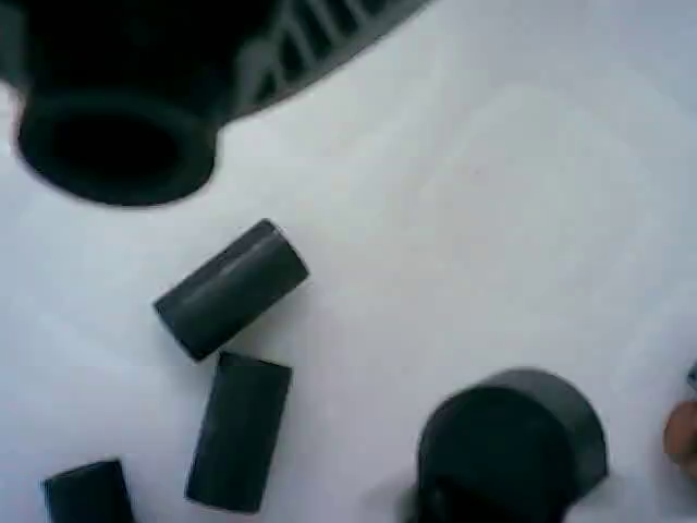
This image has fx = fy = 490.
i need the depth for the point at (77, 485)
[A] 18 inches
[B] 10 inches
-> B
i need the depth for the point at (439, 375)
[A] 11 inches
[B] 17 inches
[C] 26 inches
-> A
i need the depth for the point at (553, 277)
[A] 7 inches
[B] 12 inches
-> B
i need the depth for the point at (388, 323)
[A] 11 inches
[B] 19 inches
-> A
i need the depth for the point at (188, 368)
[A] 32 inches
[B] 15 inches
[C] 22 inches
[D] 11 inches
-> D
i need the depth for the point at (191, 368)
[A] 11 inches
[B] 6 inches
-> A
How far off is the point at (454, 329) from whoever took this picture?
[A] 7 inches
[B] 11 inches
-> B
